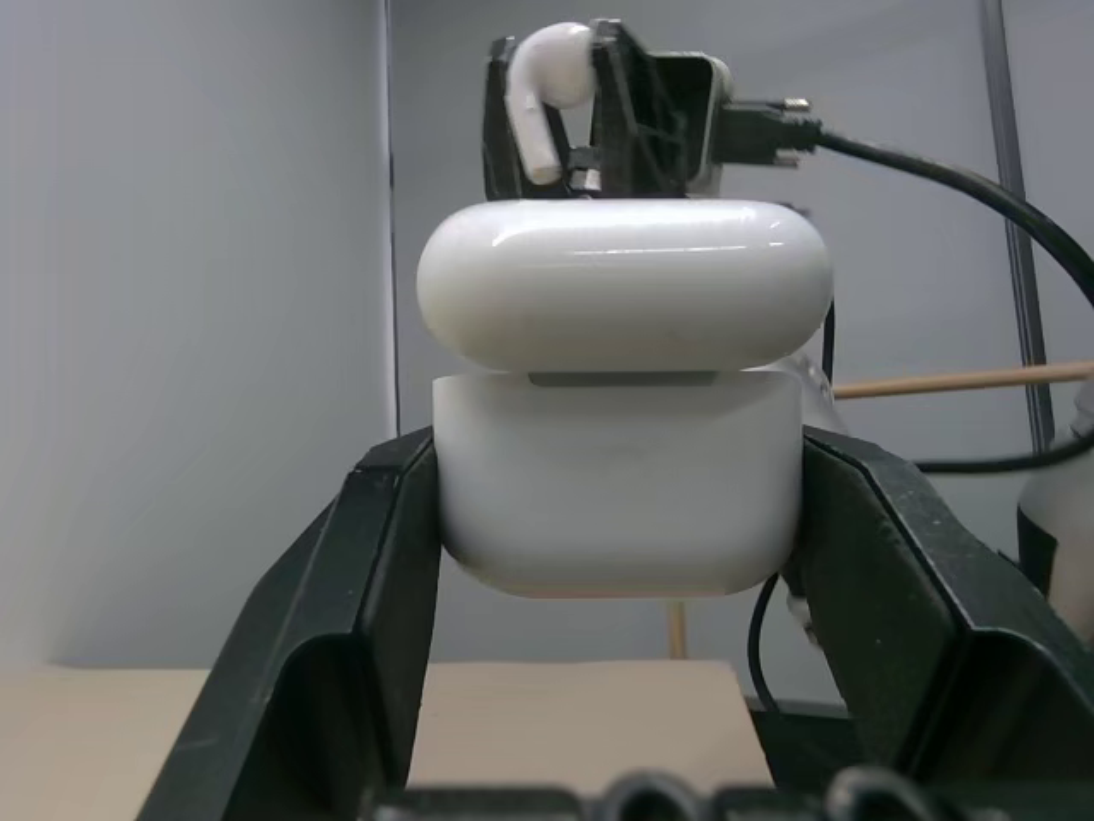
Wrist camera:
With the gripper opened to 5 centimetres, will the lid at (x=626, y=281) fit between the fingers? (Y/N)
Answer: Y
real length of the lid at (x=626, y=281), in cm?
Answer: 4.8 centimetres
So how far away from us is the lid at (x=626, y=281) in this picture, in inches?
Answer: 2.9 inches
